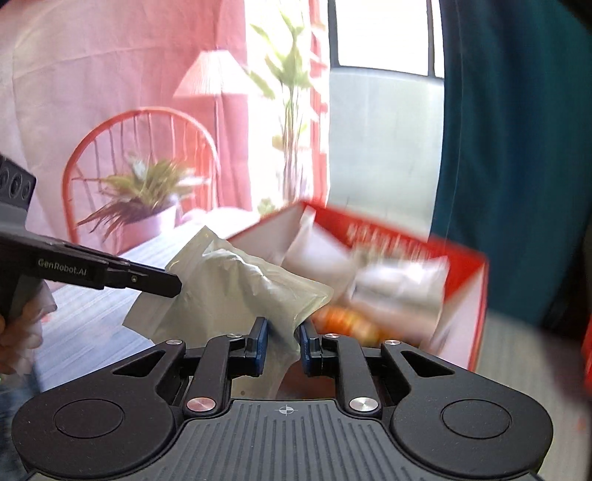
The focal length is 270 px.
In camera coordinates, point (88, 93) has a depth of 0.365 m.
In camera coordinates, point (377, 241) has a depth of 0.390 m.
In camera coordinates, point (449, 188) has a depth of 0.381 m.
